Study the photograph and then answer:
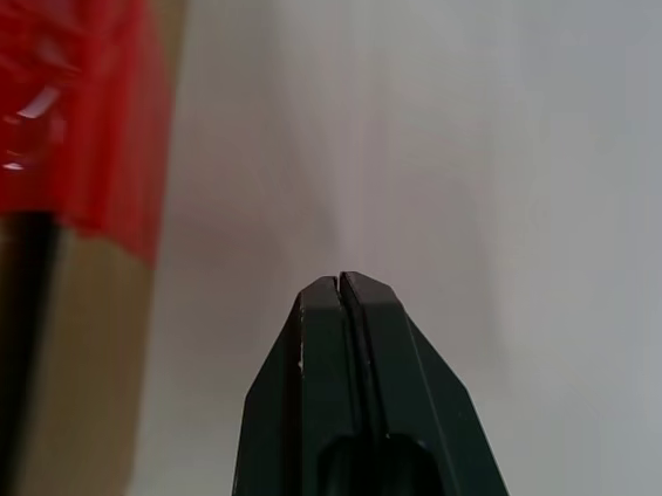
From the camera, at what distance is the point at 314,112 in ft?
0.436

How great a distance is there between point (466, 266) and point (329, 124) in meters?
0.056

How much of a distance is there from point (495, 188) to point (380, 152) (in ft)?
0.115

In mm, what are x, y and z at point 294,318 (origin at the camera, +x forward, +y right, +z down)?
(74, -6, 11)

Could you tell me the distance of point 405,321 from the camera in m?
0.072

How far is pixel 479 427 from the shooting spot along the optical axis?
0.200 feet

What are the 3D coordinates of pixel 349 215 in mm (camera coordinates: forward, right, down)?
(128, 5, -9)

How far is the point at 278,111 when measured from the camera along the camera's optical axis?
0.131 meters

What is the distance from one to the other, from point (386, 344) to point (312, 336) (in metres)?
0.011

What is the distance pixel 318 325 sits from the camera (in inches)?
2.79

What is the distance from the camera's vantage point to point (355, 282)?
0.083m

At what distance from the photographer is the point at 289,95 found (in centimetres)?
13.3

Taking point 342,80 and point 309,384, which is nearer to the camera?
point 309,384

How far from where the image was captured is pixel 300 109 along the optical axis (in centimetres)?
13.2

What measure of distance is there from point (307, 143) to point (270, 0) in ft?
0.152

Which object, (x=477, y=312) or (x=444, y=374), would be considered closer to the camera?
(x=444, y=374)
